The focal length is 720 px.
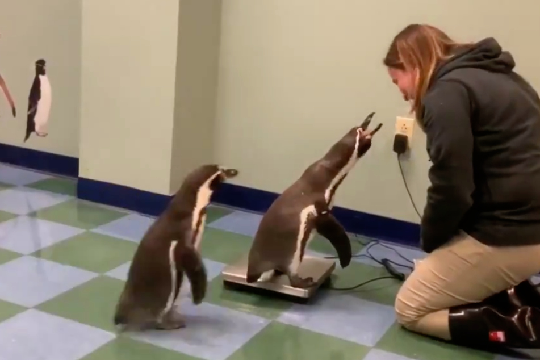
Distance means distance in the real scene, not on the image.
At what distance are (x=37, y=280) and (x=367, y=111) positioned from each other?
4.70 feet

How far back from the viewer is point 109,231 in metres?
2.87

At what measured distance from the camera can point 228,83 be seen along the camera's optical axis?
320cm

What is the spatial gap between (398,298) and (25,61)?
2.27 metres

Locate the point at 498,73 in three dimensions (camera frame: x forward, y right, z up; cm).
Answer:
(206, 65, 30)

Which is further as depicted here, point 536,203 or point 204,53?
point 204,53

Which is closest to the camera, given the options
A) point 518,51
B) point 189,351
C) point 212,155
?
point 189,351

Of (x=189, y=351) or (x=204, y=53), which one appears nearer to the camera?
(x=189, y=351)

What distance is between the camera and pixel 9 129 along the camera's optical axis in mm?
3619

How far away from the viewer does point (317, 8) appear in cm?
297

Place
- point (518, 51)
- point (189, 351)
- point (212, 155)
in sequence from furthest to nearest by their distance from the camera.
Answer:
point (212, 155), point (518, 51), point (189, 351)

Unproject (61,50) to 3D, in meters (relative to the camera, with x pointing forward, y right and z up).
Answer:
(3.42, -0.99, 0.61)

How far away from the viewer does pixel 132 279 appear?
2.04 meters

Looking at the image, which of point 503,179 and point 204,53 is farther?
point 204,53

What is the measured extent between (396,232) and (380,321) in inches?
30.6

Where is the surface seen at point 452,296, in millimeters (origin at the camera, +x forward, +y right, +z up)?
(2143, 540, -346)

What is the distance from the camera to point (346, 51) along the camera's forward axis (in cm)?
295

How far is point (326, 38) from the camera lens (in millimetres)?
2975

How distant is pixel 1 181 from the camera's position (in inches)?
134

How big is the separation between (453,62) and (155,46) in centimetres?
136

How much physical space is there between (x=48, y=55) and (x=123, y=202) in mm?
859

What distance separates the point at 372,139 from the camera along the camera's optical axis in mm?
2939

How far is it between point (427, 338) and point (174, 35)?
1.56 metres
